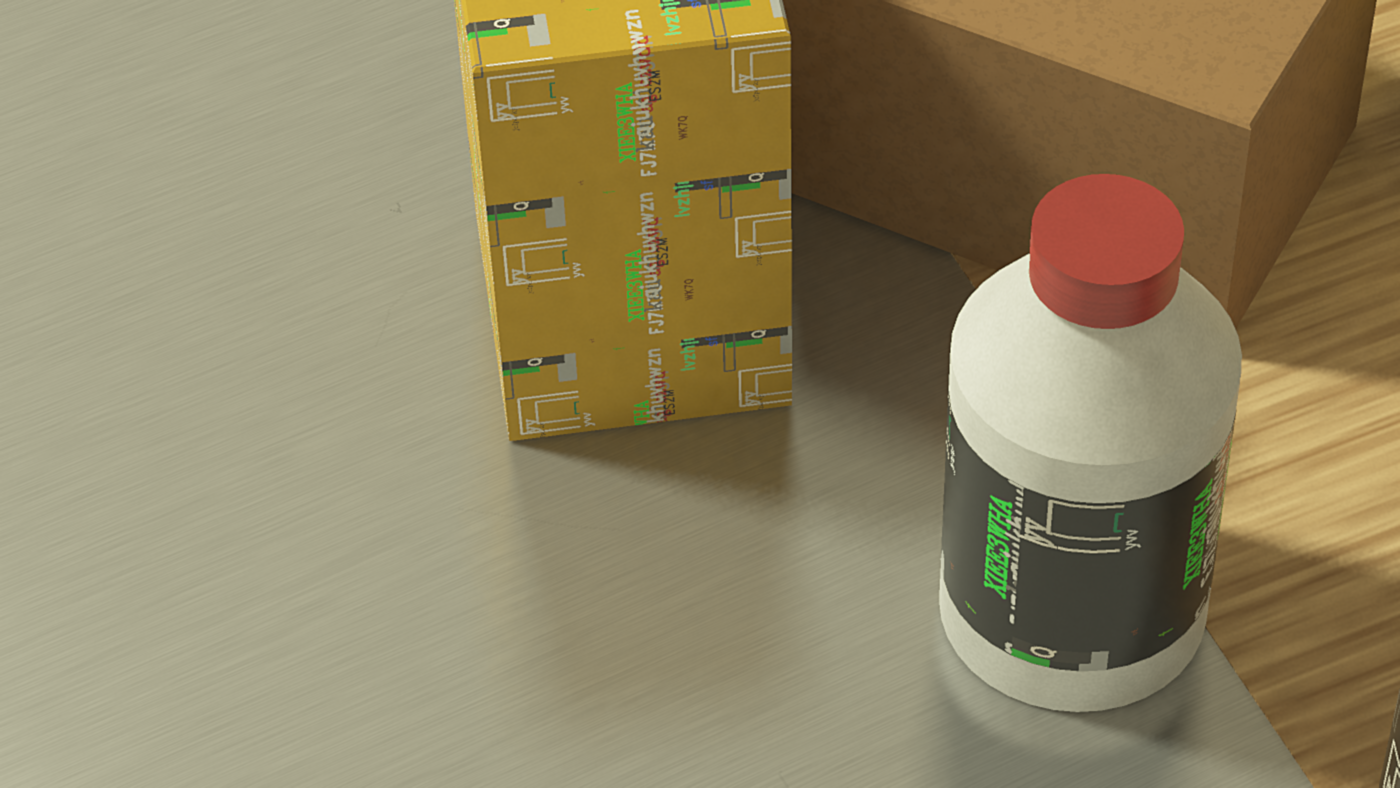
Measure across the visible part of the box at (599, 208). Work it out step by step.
Real span ≈ 6.9 cm
Edges: (477, 221), (790, 189)
Span in pixels = √((790 - 477)² + (221 - 189)²) = 315 px
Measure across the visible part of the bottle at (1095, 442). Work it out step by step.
Real span ≈ 5.8 cm
Edges: (947, 430), (1229, 454)
Span in pixels = √((1229 - 947)² + (454 - 430)²) = 283 px
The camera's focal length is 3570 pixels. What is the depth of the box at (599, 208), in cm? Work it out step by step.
Depth = focal length · real span / span in pixels = 3570 · 6.9 / 315 = 78.2 cm
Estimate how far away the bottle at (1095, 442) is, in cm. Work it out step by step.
Depth = focal length · real span / span in pixels = 3570 · 5.8 / 283 = 73.2 cm
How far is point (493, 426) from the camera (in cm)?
83.5
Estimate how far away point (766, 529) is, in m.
0.81
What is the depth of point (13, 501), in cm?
82.4
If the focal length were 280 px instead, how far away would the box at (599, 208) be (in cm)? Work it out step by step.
Depth = focal length · real span / span in pixels = 280 · 6.9 / 315 = 6.1 cm
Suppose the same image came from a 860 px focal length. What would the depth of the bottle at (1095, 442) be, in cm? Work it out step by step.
Depth = focal length · real span / span in pixels = 860 · 5.8 / 283 = 17.6 cm
